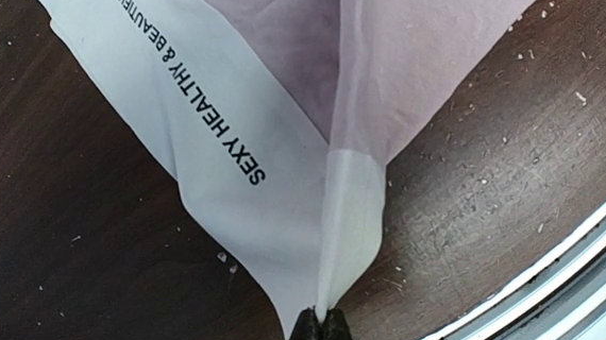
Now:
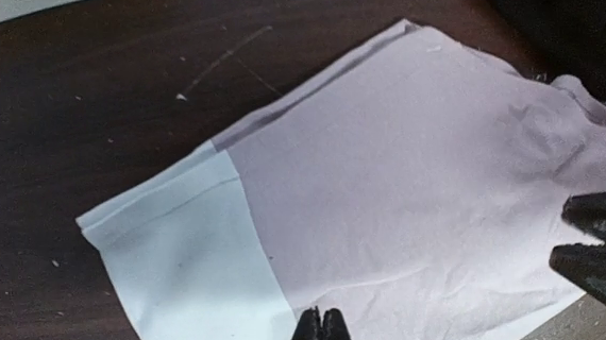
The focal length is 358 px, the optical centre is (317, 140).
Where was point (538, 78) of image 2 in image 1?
out of view
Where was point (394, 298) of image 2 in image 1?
out of view
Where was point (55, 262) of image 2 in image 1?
[9, 42]
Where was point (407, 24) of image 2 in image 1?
out of view
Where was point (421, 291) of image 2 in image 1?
out of view
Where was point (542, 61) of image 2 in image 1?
out of view
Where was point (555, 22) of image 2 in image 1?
out of view
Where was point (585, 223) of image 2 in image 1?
on the gripper
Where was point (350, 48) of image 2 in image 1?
out of view
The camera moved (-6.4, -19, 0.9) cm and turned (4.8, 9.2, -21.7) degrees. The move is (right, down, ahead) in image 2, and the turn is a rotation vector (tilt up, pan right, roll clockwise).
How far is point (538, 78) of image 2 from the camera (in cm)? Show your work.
Match in image 1: out of view, so can't triangulate
Depth by eye ≈ 16.9 cm
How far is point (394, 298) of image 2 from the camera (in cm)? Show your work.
Match in image 1: out of view, so can't triangulate
Depth by eye ≈ 14.8 cm
